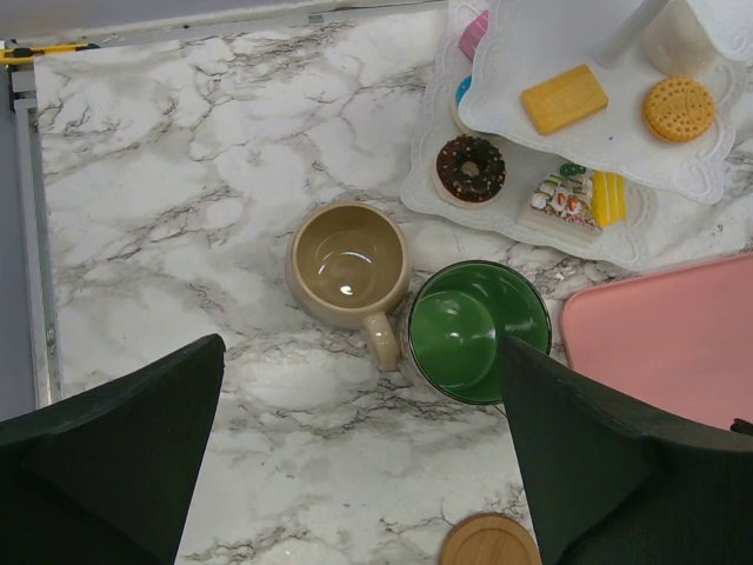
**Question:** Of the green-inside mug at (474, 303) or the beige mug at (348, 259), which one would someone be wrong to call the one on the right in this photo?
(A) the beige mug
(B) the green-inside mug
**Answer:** A

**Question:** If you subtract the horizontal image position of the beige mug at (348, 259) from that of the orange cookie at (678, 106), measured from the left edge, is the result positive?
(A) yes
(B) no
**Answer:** A

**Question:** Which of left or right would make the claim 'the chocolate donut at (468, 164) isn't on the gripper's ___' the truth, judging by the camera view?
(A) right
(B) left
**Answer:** B

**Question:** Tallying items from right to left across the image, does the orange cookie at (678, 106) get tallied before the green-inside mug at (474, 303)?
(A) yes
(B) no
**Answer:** A

